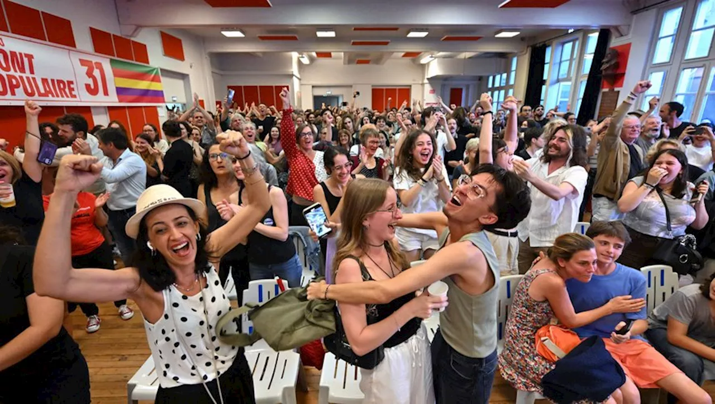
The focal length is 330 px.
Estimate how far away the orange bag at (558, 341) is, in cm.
184.1
